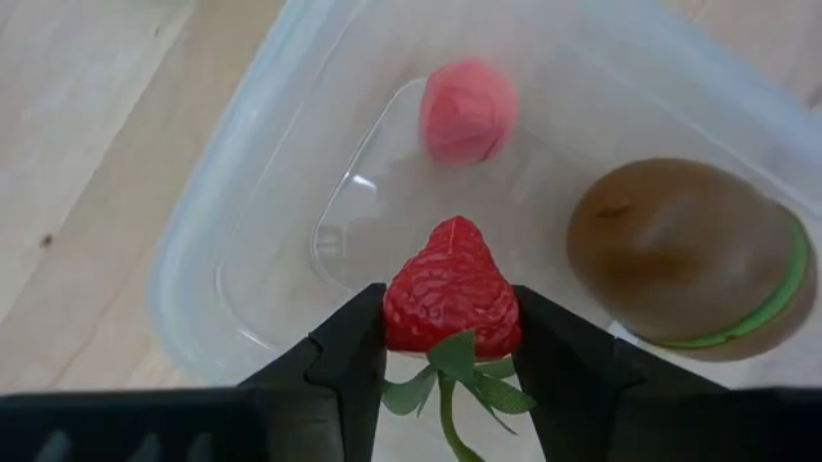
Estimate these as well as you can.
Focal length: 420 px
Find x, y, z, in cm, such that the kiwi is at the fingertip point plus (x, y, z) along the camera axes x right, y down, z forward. (5.3, -1.5, -1.0)
